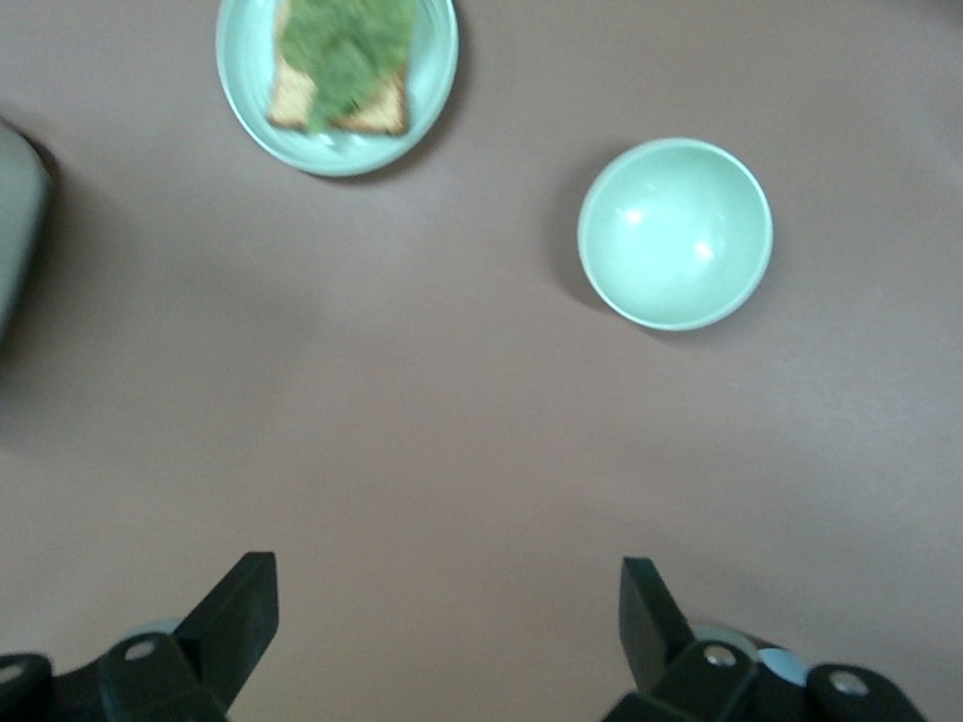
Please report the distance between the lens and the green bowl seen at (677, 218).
462 millimetres

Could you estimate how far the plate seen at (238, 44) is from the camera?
482 millimetres

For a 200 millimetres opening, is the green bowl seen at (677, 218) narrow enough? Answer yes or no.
yes

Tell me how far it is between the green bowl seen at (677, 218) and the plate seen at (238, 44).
390 millimetres

